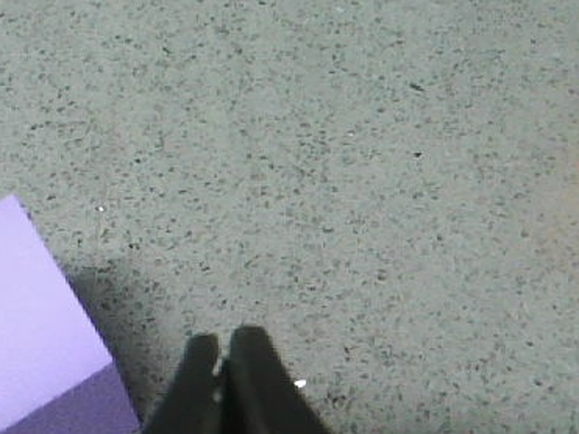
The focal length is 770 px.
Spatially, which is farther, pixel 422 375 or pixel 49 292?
pixel 422 375

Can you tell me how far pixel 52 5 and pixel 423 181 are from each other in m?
0.18

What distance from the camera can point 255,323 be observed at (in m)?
0.26

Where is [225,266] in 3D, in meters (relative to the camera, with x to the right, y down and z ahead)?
(-0.023, 0.017, 0.272)

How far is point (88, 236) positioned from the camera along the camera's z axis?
27.5 cm

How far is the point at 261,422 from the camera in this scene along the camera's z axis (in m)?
0.09

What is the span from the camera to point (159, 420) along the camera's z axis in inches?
3.46

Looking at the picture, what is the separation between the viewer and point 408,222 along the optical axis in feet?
0.94

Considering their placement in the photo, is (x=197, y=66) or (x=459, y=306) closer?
(x=459, y=306)

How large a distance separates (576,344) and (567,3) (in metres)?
0.16

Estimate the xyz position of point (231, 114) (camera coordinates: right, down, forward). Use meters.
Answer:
(-0.023, -0.041, 0.306)

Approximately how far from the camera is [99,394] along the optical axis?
0.664 ft

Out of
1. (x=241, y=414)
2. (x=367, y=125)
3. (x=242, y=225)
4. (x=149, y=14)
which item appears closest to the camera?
(x=241, y=414)

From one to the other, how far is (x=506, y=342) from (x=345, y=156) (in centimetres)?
8.8

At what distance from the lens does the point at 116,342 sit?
256 mm

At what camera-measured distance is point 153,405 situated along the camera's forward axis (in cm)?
24.7

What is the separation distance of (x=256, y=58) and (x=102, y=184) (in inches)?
3.41

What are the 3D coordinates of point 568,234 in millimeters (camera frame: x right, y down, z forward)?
(99, 6, 287)

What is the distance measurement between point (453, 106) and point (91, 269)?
0.511ft

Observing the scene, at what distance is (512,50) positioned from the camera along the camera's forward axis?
0.33m

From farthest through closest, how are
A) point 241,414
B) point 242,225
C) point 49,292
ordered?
point 242,225, point 49,292, point 241,414

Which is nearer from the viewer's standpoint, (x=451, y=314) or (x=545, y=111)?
(x=451, y=314)

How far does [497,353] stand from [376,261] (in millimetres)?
49
